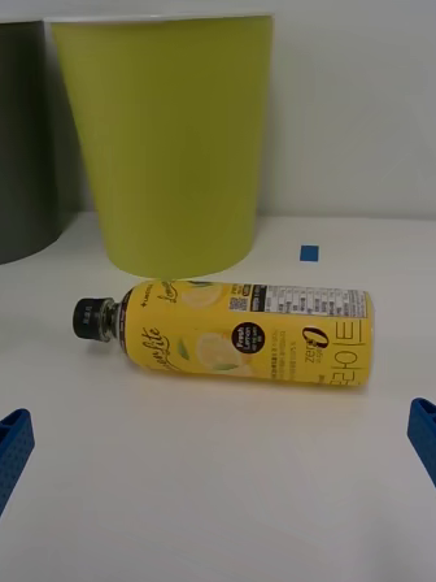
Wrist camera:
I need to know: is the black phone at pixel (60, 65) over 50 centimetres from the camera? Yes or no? no black phone in view
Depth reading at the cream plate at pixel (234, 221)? not in view
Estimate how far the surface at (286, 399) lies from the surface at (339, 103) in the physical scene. roughly 36.1 centimetres
